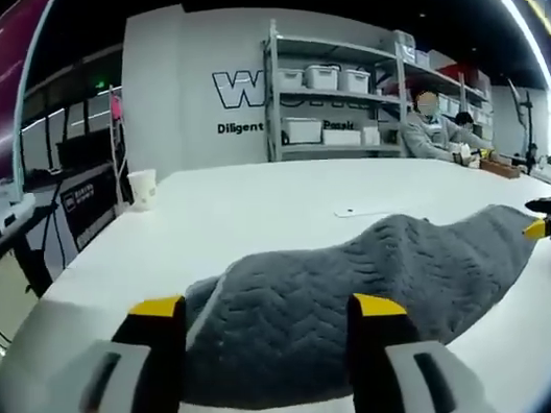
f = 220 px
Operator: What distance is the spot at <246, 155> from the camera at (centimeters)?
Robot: ~256.0 centimeters
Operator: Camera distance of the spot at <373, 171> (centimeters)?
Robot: ~73.0 centimeters
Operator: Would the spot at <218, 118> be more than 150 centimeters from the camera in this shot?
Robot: Yep
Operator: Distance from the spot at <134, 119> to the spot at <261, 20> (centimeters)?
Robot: ~194.3 centimeters
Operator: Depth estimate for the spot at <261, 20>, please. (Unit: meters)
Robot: ~1.999 meters
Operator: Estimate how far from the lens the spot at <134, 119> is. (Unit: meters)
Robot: ~1.918 meters
